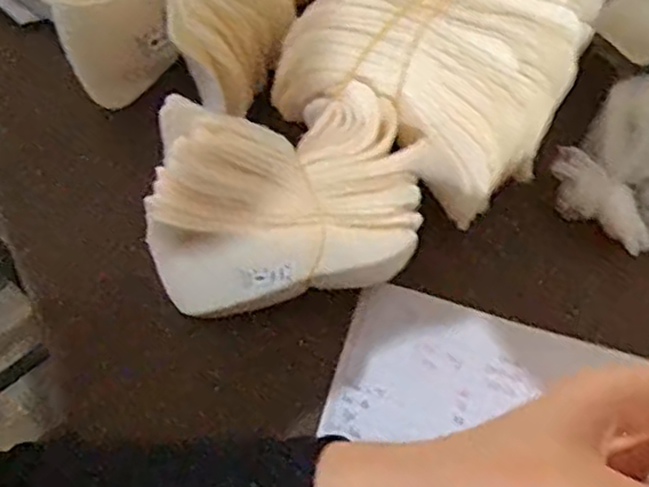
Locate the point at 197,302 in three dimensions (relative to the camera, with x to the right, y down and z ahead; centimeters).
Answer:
(-7.2, 3.3, 39.7)

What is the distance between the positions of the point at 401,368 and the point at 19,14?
342 mm

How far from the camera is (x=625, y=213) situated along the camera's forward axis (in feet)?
1.370

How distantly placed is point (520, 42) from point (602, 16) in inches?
4.54

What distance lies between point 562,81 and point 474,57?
0.051 metres

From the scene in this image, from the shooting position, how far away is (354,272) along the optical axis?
0.385 metres

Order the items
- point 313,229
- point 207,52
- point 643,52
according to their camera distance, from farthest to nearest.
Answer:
point 643,52 > point 207,52 > point 313,229

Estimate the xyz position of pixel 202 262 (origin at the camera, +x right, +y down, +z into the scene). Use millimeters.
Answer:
(-64, 10, 371)

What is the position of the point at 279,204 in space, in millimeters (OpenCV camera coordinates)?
(-23, -20, 349)

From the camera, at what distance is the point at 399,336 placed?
0.410 m

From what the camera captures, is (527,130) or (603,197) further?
(603,197)

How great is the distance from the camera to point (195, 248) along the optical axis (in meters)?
0.364

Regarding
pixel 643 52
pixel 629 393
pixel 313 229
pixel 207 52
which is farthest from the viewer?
pixel 643 52

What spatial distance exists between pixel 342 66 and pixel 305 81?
0.073 ft

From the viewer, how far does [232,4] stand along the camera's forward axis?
396mm

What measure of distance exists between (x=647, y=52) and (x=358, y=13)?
0.183 m

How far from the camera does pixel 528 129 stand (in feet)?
1.220

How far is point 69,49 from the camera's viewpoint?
42.2cm

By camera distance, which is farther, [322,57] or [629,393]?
[322,57]

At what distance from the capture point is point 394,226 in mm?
362

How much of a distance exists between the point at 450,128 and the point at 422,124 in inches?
0.64

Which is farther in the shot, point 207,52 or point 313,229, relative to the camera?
point 207,52

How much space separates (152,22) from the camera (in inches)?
15.83
